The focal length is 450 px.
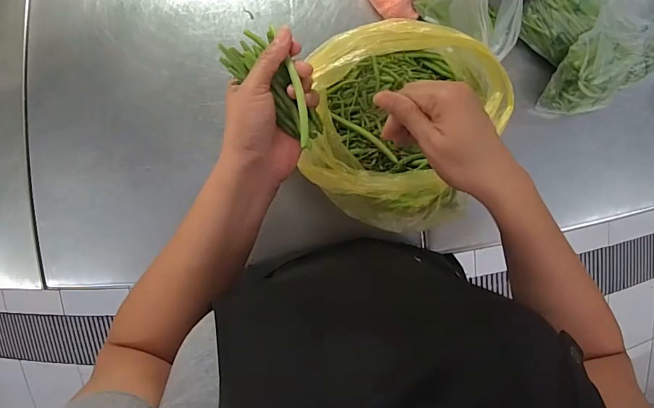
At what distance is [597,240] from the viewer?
1.538m

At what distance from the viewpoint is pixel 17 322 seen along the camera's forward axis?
1.487 meters

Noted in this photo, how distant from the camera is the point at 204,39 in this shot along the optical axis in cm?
54.3

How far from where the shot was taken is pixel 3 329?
1.488 m

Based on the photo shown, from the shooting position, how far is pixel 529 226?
33.9 cm

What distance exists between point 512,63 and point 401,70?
0.684 feet

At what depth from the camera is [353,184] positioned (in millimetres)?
446

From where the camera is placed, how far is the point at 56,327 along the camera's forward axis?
1.507 m

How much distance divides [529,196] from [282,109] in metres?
0.227

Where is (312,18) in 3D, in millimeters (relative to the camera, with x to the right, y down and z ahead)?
(-20, -245, 556)

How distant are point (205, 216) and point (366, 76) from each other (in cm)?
26.0

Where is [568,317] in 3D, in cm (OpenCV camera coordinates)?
(20.0, 10.0, 32.7)

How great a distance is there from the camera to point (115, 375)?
32.4 centimetres

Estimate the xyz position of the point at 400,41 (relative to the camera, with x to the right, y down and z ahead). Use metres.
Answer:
(0.076, -0.165, 0.433)

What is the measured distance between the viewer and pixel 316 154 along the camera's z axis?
18.64 inches

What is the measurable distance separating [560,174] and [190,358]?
21.95 inches
